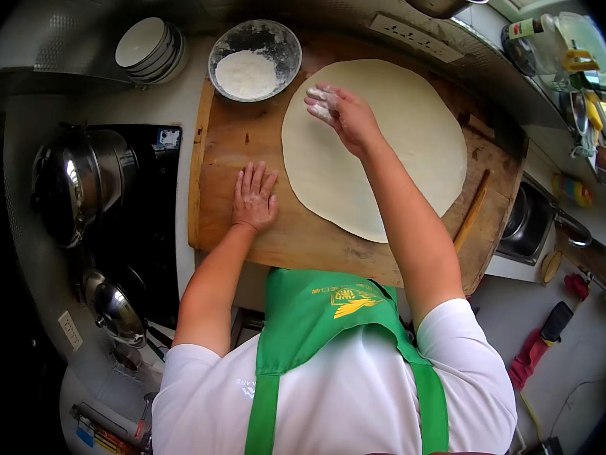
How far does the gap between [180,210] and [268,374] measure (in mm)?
555

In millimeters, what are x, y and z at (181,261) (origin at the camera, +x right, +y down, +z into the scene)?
(-395, 113, 684)

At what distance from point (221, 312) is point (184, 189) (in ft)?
1.35

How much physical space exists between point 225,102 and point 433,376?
0.62 meters

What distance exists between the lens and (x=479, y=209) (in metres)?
0.53

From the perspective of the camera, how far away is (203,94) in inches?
17.94

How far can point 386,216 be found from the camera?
36.5cm

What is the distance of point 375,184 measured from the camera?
364 mm

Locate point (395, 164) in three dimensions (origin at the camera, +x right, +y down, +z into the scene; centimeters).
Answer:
(14.6, -9.9, 33.8)

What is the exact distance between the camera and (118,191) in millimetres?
452

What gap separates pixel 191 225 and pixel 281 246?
25.6cm

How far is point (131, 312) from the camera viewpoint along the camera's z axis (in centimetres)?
55.1

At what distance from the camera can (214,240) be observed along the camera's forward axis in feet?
2.02

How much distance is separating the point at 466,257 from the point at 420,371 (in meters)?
0.56

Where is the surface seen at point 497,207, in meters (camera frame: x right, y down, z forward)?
(0.613, -0.060, 0.543)

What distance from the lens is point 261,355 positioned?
25.8cm

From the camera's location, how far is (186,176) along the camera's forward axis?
0.59 m

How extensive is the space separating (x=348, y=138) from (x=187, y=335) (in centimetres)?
39.7
